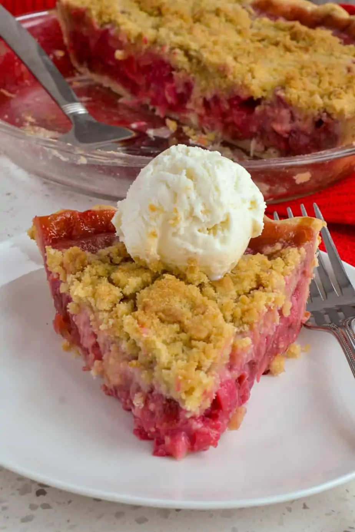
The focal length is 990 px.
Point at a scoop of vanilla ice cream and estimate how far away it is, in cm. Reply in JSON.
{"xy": [191, 210], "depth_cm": 36.7}
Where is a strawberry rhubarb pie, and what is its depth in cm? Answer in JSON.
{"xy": [179, 294], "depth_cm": 36.4}
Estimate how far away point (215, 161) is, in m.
0.372
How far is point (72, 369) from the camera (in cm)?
37.7
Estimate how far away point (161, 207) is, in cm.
36.7
